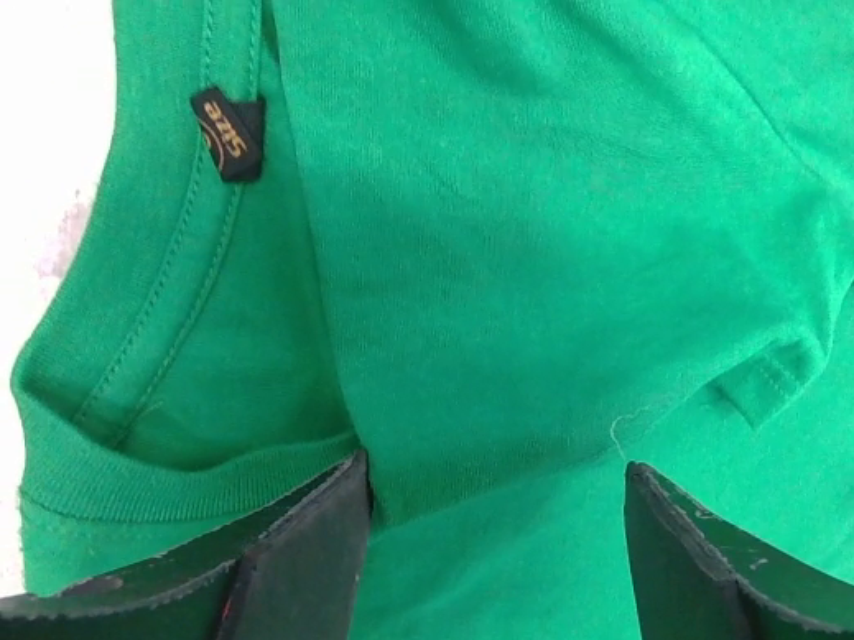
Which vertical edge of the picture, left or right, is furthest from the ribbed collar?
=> right
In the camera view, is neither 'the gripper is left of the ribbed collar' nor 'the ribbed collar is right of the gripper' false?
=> no
